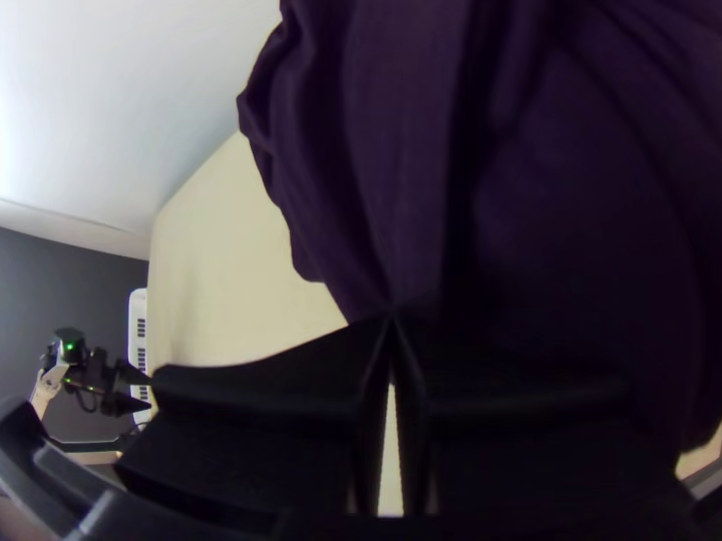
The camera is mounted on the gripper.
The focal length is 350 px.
Q: Distance of the spot at x=135, y=47 from the lens?
1) 84.7 centimeters
2) 35.4 centimeters
3) 22.8 centimeters
4) 54.7 centimeters
A: 2
Q: Estimate the camera's range to the spot at x=108, y=335.
1) 272.9 centimeters
2) 508.1 centimeters
3) 146.6 centimeters
4) 78.7 centimeters
A: 3
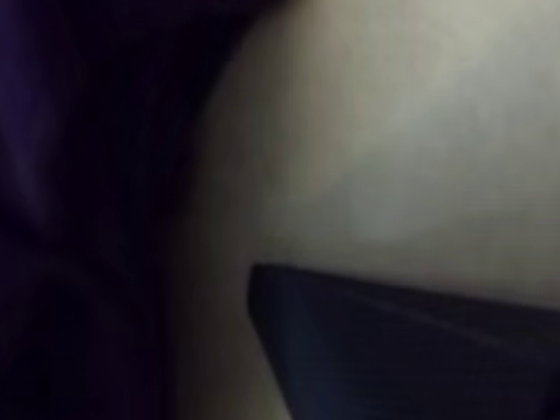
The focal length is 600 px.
Q: Distance of the spot at x=394, y=245 from the lens?
1) 10.6 centimeters
2) 21.7 centimeters
3) 5.2 centimeters
A: 1
Q: Estimate the camera's range to the spot at x=550, y=301.
1) 9.0 centimeters
2) 13.5 centimeters
A: 1
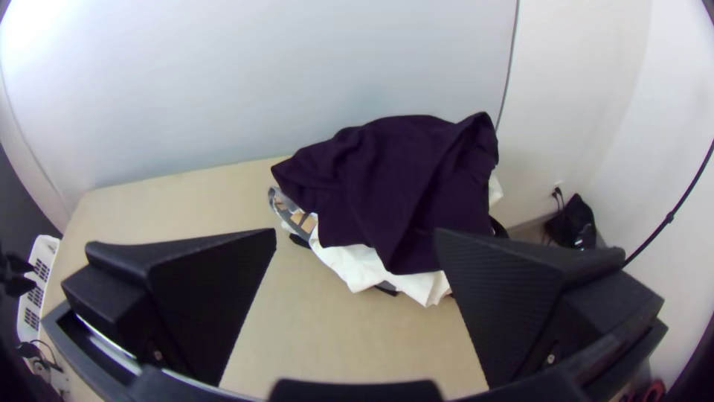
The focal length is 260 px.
Q: Distance of the spot at x=208, y=167 from the lens?
1) 115.2 centimeters
2) 56.8 centimeters
A: 2
Q: Estimate the camera's range to the spot at x=486, y=276.
1) 23.9 centimeters
2) 10.1 centimeters
3) 15.5 centimeters
4) 6.5 centimeters
A: 4
